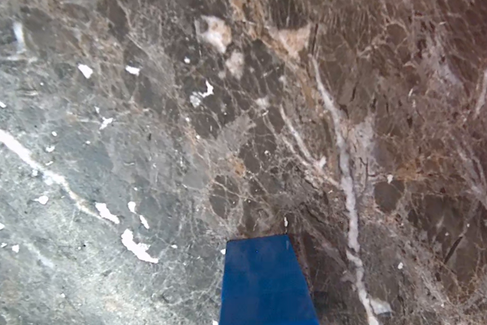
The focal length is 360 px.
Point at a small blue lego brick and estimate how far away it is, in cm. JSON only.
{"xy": [267, 314], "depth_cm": 12.0}
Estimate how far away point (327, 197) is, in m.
0.18
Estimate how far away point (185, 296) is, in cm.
18.7
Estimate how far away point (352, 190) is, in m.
0.18
